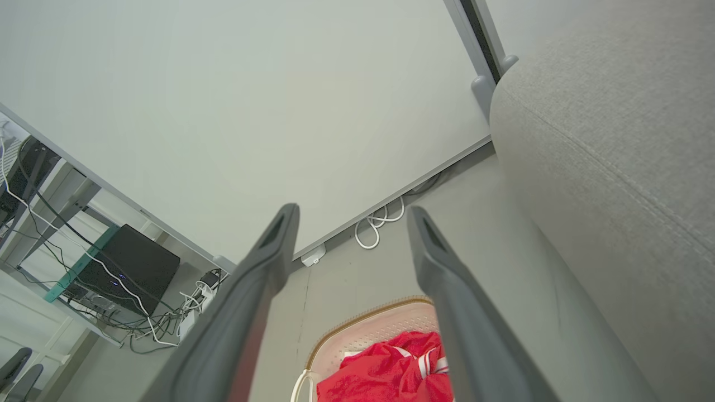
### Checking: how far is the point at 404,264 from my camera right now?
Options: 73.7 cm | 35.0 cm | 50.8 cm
73.7 cm

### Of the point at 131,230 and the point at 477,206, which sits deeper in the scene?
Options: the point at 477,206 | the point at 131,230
the point at 131,230

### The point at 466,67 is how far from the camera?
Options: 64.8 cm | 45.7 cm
64.8 cm

